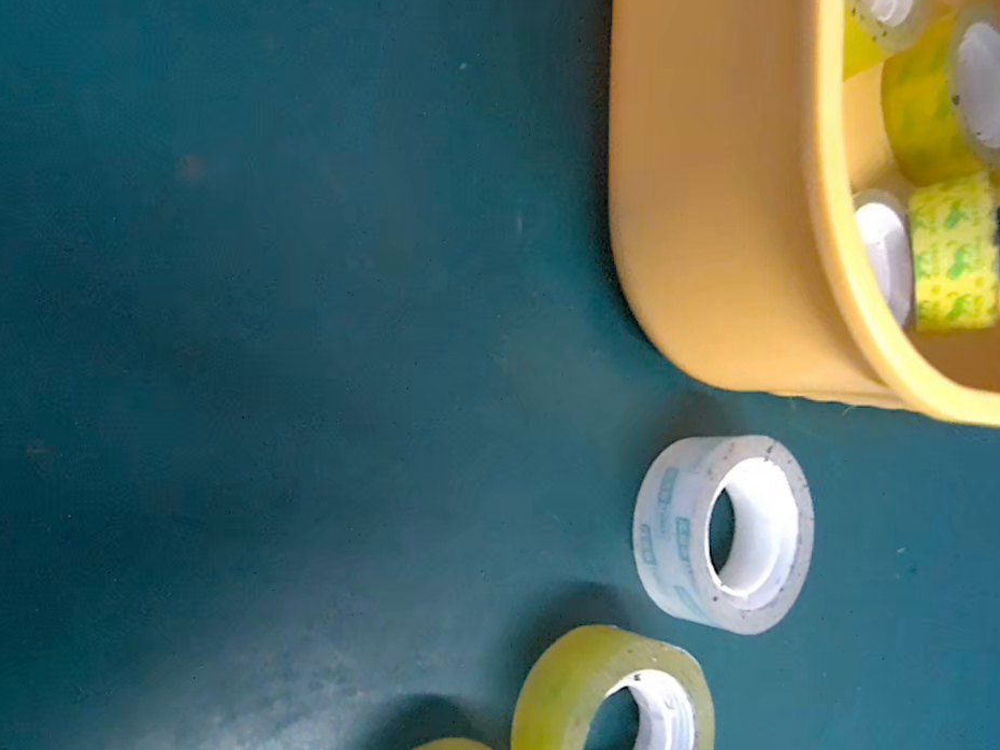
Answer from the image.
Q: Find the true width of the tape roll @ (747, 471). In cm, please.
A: 4.7 cm
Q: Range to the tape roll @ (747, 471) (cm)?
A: 18.2 cm
